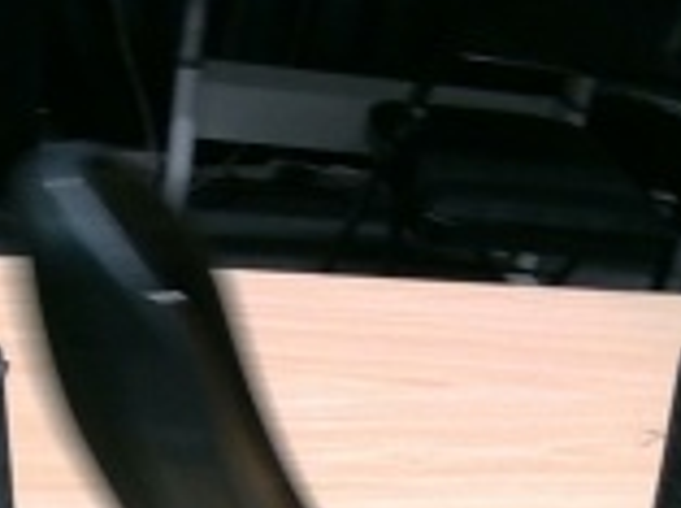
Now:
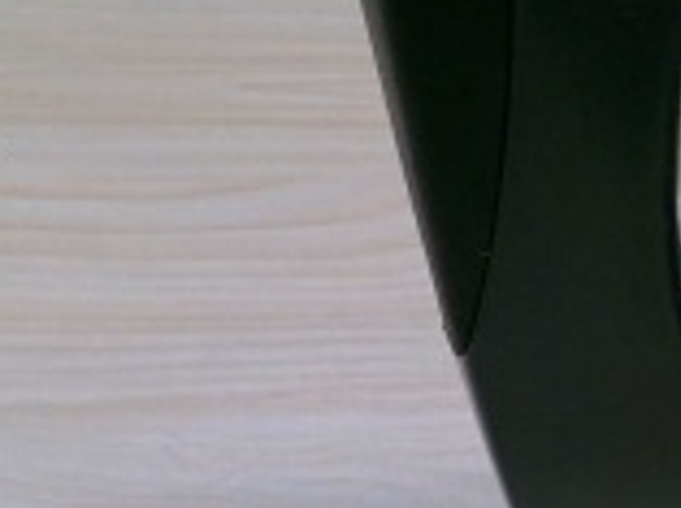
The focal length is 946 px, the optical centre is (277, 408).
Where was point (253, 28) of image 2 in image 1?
hidden
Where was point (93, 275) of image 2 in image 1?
out of view
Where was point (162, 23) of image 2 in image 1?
hidden
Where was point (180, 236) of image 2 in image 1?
out of view
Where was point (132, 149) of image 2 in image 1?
out of view
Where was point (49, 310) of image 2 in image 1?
out of view
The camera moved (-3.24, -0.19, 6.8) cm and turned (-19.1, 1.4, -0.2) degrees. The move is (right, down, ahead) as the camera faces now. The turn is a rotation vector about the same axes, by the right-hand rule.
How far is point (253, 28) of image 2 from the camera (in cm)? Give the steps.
Same point in image 1: hidden, so can't triangulate
Estimated depth ≈ 36.2 cm
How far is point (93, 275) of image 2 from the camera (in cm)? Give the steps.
Same point in image 1: out of view, so can't triangulate
Estimated depth ≈ 27.8 cm
